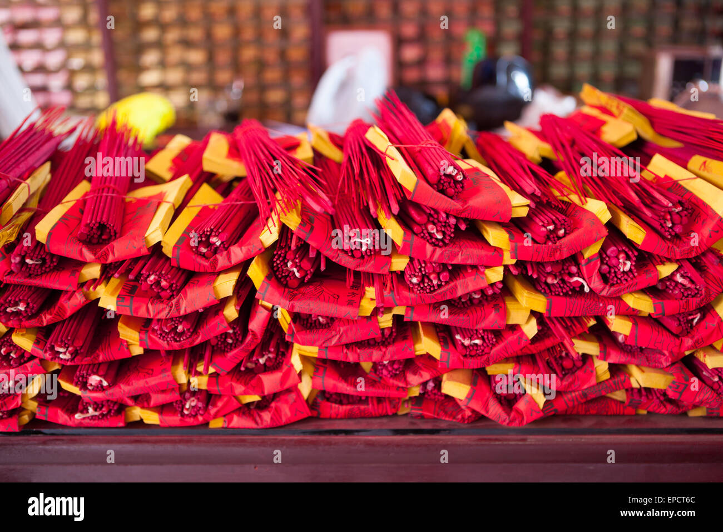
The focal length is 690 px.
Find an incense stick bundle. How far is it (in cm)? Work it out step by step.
Pixel: (53, 195)
Edges: (21, 274), (91, 118)
Span in pixels = √((91 - 21)² + (274 - 118)²) = 171 px
Physical span ≈ 17.8 cm
Depth = focal length × physical span / span in pixels = 690 × 17.8 / 171 = 71.8 cm
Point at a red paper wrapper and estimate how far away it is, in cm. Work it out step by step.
Pixel: (528, 404)
Edges: (462, 404), (629, 385)
Span in pixels = √((629 - 462)² + (404 - 385)²) = 168 px
Physical span ≈ 18.2 cm
Depth = focal length × physical span / span in pixels = 690 × 18.2 / 168 = 74.8 cm
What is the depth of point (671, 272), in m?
0.678
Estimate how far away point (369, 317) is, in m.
0.695
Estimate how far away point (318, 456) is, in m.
0.752
